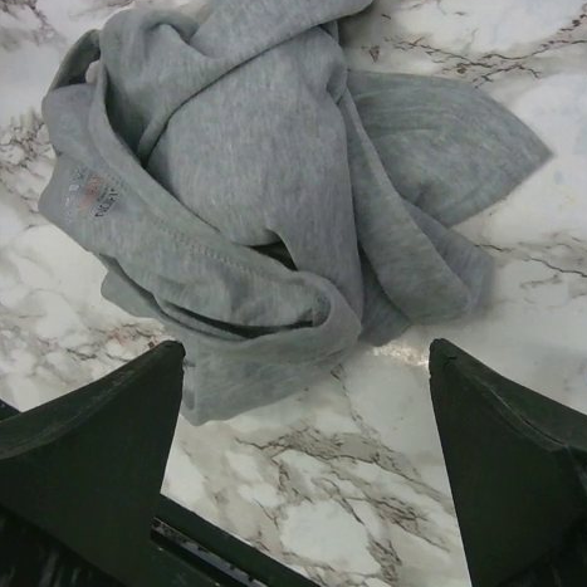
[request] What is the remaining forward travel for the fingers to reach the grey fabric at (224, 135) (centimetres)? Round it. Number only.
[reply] 8
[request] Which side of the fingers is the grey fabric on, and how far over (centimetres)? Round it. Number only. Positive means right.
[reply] -3
